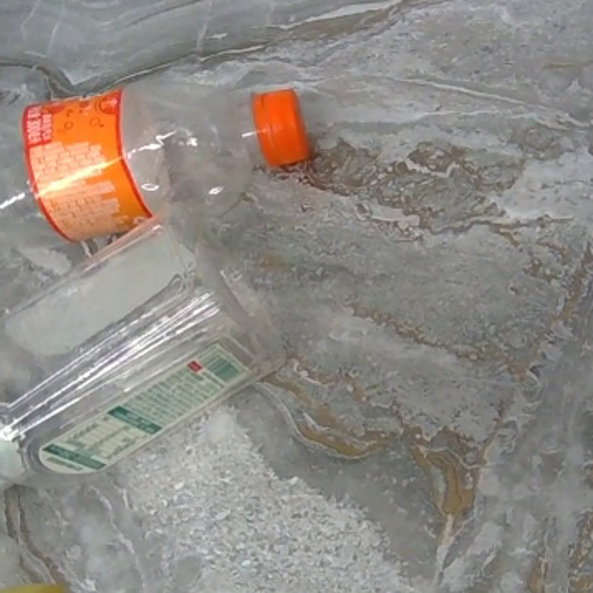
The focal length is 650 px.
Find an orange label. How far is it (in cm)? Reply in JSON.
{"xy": [86, 191], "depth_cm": 26.2}
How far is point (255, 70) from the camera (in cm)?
32.6
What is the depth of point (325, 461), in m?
0.23
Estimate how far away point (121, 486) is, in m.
0.25
